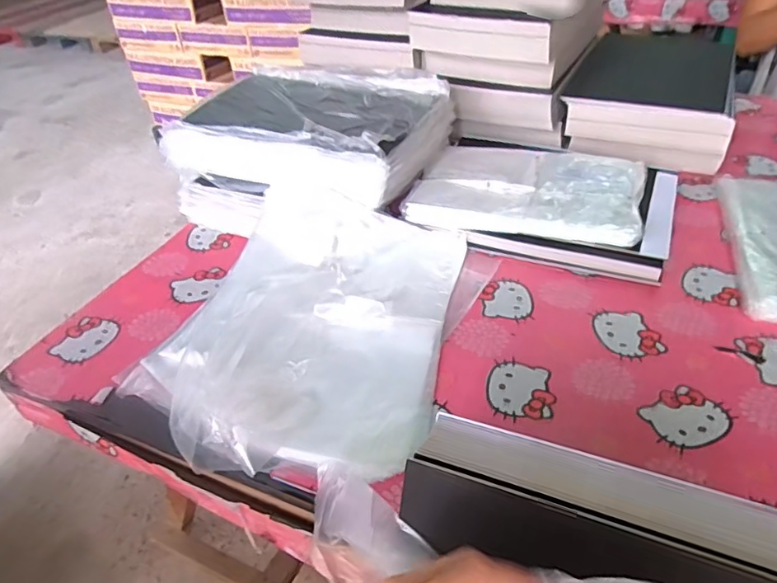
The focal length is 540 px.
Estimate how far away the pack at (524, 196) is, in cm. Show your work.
Endpoints: (404, 199), (643, 227)
Actual size ≈ 37.1 cm
Size in the image = √((643 − 404)² + (227 − 199)²) = 241 px
Distance from the camera = focal length × actual size / size in the image = 540 × 37.1 / 241 = 83.1 cm
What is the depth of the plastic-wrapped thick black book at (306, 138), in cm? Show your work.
Endpoints: (161, 134), (447, 141)
Actual size ≈ 47.4 cm
Size in the image = √((447 − 161)² + (141 − 134)²) = 286 px
Distance from the camera = focal length × actual size / size in the image = 540 × 47.4 / 286 = 89.5 cm
